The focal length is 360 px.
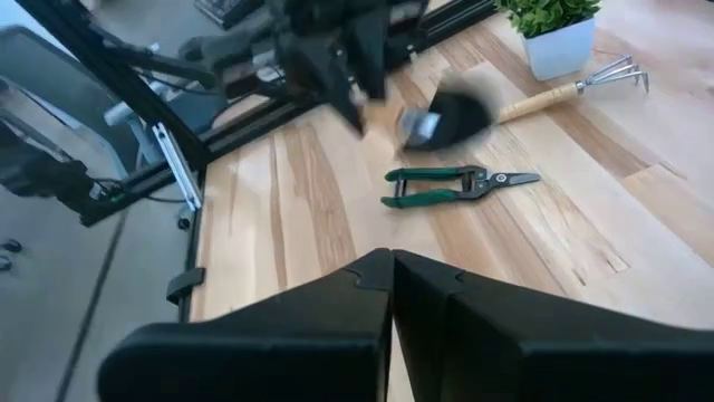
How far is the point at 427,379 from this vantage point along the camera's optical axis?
0.261 ft

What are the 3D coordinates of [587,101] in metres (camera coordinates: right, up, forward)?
(0.259, 0.115, 0.406)

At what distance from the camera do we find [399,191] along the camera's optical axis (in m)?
0.430

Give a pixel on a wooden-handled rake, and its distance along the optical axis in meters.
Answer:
(580, 91), 0.397 meters

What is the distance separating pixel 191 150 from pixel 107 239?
6.720 ft

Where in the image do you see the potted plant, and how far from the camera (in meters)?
[552,27], 0.389 meters

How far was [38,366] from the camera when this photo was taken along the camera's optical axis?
5.814 ft

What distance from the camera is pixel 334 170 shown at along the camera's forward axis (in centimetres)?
51.2

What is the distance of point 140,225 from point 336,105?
232.3cm

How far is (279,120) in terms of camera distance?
63.9 centimetres

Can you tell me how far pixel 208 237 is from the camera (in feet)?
1.757

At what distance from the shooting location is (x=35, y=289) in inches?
87.17

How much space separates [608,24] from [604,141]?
208 millimetres

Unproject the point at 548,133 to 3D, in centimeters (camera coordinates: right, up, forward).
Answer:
(21.2, 7.7, 40.2)

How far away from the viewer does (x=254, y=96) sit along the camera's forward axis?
2.372ft

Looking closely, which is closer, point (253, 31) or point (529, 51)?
point (253, 31)

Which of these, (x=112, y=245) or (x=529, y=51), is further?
(x=112, y=245)

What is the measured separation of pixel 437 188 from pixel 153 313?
1724mm

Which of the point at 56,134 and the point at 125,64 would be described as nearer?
the point at 125,64
